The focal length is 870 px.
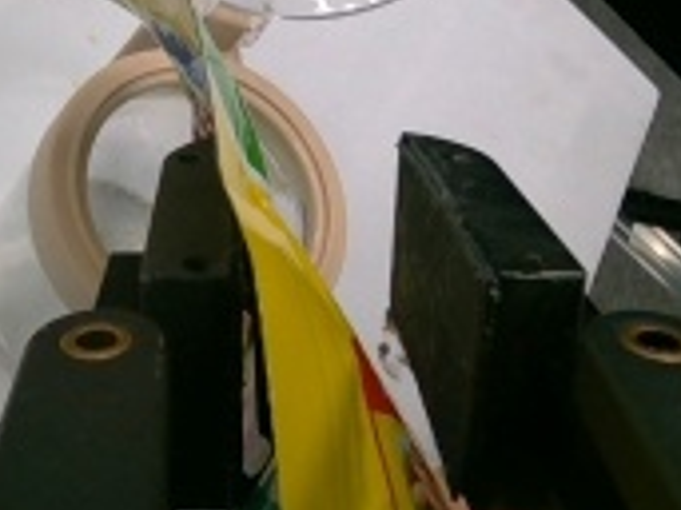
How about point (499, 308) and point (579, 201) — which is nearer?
point (499, 308)

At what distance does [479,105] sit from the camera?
1.327 ft

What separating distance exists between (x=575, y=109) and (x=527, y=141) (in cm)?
4.3

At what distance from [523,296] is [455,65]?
0.339 meters

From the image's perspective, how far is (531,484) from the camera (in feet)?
0.288

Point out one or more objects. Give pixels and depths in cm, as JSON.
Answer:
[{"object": "tape roll", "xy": [77, 169], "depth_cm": 19.3}]

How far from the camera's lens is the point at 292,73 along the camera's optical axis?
0.351 metres

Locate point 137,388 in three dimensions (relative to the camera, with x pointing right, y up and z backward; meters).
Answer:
(-0.016, -0.010, -0.067)

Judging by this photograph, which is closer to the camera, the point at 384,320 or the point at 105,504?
the point at 105,504

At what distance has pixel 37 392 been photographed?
0.216ft

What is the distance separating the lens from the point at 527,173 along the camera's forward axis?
40.9cm

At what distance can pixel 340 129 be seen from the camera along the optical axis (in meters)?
0.356

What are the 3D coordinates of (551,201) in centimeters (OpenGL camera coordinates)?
(9.5, 2.6, -41.2)

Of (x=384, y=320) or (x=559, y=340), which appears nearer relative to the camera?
(x=559, y=340)

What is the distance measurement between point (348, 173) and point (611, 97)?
7.03 inches

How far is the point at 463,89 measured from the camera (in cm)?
40.3

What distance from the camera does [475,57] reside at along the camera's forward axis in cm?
41.3
